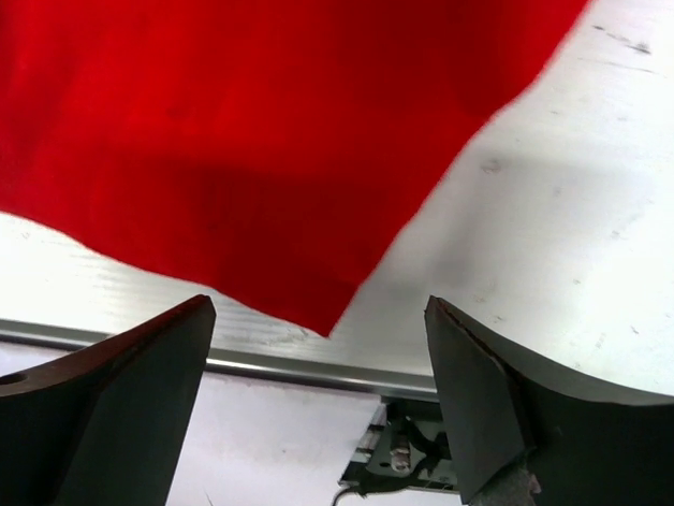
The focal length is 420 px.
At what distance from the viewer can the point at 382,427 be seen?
0.722 feet

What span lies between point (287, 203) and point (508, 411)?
0.271 feet

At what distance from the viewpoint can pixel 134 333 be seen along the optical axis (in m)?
0.105

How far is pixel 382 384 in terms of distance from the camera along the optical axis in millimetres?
192

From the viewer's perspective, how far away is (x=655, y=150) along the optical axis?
11.3 centimetres

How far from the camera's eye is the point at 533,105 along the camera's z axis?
0.351 feet

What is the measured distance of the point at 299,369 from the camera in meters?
0.188

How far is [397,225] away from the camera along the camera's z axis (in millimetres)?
133

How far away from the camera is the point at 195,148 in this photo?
11.9 cm

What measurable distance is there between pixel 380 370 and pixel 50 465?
0.141 metres

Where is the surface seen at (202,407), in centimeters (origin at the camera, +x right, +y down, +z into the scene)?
(-6.9, 7.9, 21.3)

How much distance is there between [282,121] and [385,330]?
9.3cm

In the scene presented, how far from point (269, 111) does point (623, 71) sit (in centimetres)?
8.7

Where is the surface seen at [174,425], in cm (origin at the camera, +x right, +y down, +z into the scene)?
(-4.5, 4.7, 11.3)

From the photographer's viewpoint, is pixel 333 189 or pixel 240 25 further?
pixel 333 189

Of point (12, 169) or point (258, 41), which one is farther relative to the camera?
point (12, 169)

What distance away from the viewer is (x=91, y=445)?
75 mm

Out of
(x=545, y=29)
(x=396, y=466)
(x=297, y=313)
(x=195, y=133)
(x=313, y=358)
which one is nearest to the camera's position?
(x=545, y=29)

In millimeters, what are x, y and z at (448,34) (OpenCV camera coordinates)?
(25, -50, 96)

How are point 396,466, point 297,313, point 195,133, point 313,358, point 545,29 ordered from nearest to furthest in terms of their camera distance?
point 545,29 → point 195,133 → point 297,313 → point 313,358 → point 396,466

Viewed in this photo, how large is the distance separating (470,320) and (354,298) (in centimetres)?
5.0

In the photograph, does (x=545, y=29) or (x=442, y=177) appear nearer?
(x=545, y=29)

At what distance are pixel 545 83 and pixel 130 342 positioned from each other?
0.390 ft
